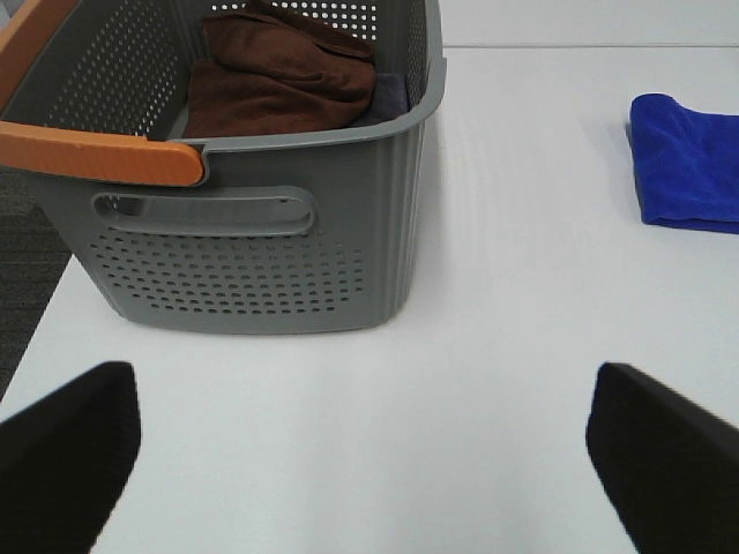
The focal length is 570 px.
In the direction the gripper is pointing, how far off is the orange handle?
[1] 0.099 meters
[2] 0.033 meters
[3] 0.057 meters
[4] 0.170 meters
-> [4]
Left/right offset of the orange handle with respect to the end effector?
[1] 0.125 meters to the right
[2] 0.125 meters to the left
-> [2]
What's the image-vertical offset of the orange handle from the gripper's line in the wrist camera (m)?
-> 0.018 meters up
